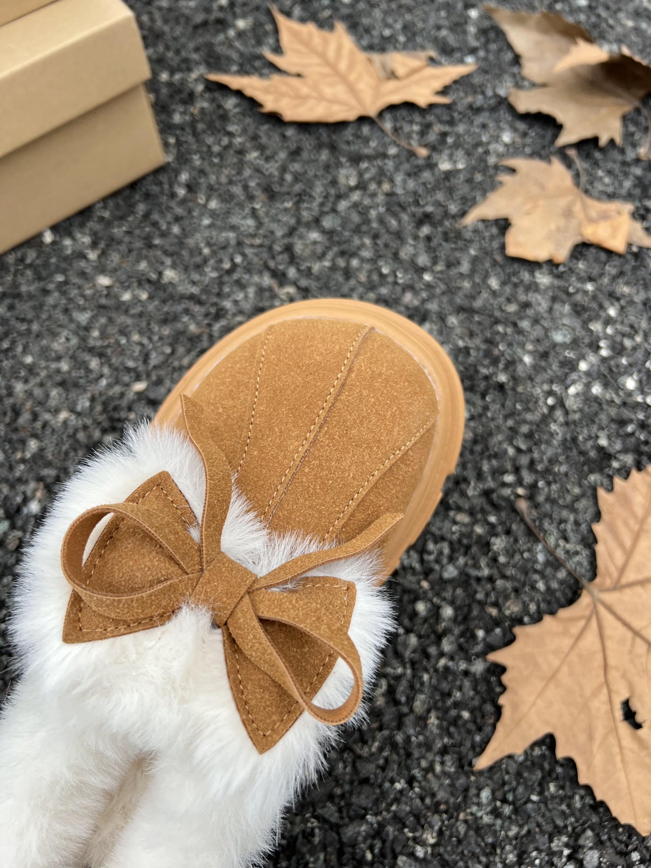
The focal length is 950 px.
the suede bow near (220, 584) depth estimate - 288 millimeters
the dried maple leaf near (341, 77) depth estimate - 491 millimeters
the tan suede slipper near (298, 470) depth estimate - 327 millimeters
the point at (489, 10) depth estimate - 523 millimeters
